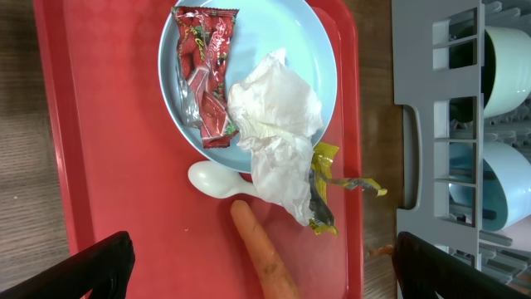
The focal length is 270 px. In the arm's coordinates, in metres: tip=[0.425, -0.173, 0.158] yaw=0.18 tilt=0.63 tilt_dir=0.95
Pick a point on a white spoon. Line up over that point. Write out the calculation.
White spoon: at (216, 181)
Spot straight below the gripper: (178, 181)
Gap right in the picture: about 0.034 m
Gap up in the picture: about 0.000 m
Picture right, in the arm's axes = (cos(yaw), sin(yaw)) = (cos(0.18), sin(0.18)) = (0.984, 0.179)
Picture up, in the arm's axes = (-sin(yaw), cos(yaw)) = (-0.179, 0.984)
Move = gap right * picture right + gap up * picture up = 0.034 * (0.984, 0.179) + 0.000 * (-0.179, 0.984) = (0.033, 0.006) m
Goal = tip + move = (0.425, -0.173) + (0.033, 0.006) = (0.458, -0.167) m
Distance to move = sqrt(0.033^2 + 0.006^2) = 0.034 m
Lined up already (within 0.02 m)? 0.034 >= 0.02, so no
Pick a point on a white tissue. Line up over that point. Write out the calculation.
White tissue: at (274, 100)
Spot straight below the gripper: (178, 181)
Gap right in the picture: about 0.070 m
Gap up in the picture: about 0.072 m
Picture right, in the arm's axes = (cos(yaw), sin(yaw)) = (cos(0.18), sin(0.18)) = (0.984, 0.179)
Picture up, in the arm's axes = (-sin(yaw), cos(yaw)) = (-0.179, 0.984)
Move = gap right * picture right + gap up * picture up = 0.070 * (0.984, 0.179) + 0.072 * (-0.179, 0.984) = (0.056, 0.083) m
Goal = tip + move = (0.425, -0.173) + (0.056, 0.083) = (0.481, -0.090) m
Distance to move = sqrt(0.056^2 + 0.083^2) = 0.100 m
Lined up already (within 0.02 m)? 0.100 >= 0.02, so no
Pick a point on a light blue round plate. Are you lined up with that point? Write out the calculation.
Light blue round plate: at (277, 23)
Spot straight below the gripper: (178, 181)
Gap right in the picture: about 0.097 m
Gap up in the picture: about 0.158 m
Picture right, in the arm's axes = (cos(yaw), sin(yaw)) = (cos(0.18), sin(0.18)) = (0.984, 0.179)
Picture up, in the arm's axes = (-sin(yaw), cos(yaw)) = (-0.179, 0.984)
Move = gap right * picture right + gap up * picture up = 0.097 * (0.984, 0.179) + 0.158 * (-0.179, 0.984) = (0.067, 0.173) m
Goal = tip + move = (0.425, -0.173) + (0.067, 0.173) = (0.492, 0.000) m
Distance to move = sqrt(0.067^2 + 0.173^2) = 0.186 m
Lined up (within 0.02 m)? 0.186 >= 0.02, so no
